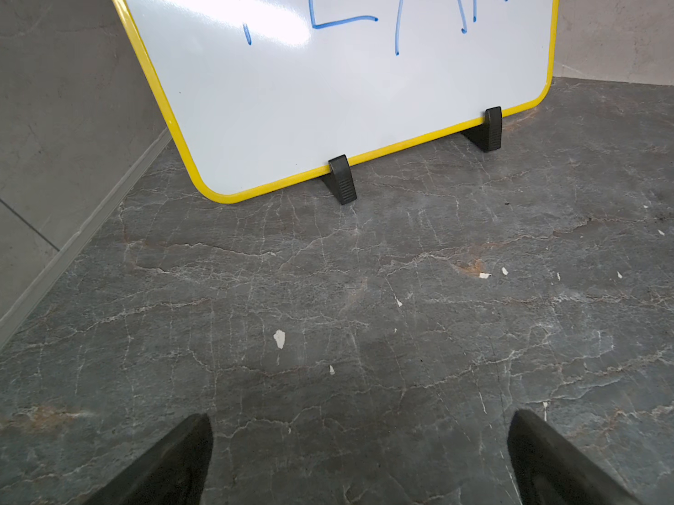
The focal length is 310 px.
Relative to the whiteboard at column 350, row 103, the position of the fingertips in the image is lower.
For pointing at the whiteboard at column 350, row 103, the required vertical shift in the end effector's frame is up.
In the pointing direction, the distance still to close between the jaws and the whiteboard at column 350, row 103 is 17.0 centimetres.
